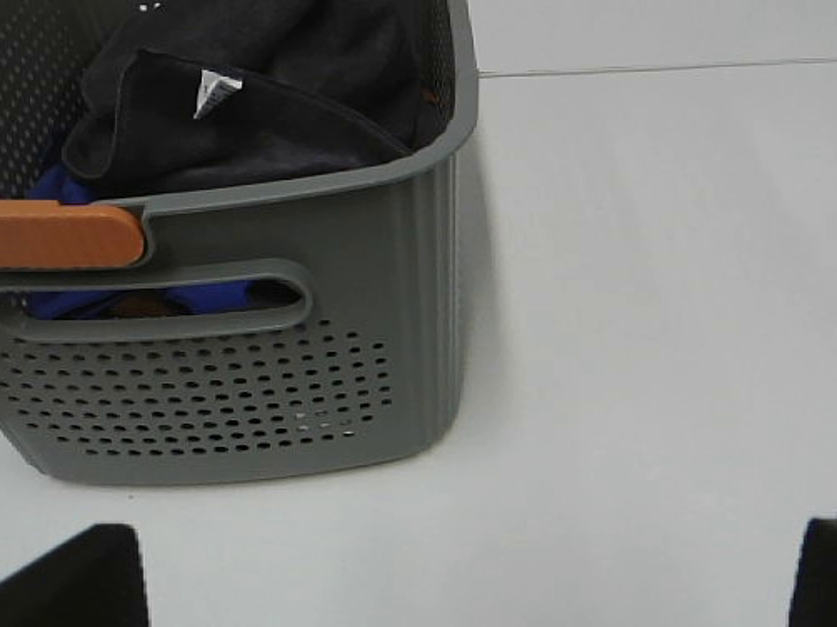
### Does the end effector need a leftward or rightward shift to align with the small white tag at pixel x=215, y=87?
left

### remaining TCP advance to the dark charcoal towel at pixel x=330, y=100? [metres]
0.432

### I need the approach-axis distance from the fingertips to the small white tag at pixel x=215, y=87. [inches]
14.6

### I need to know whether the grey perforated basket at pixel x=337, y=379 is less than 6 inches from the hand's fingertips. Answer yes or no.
No.

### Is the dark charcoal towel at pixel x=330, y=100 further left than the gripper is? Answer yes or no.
Yes.

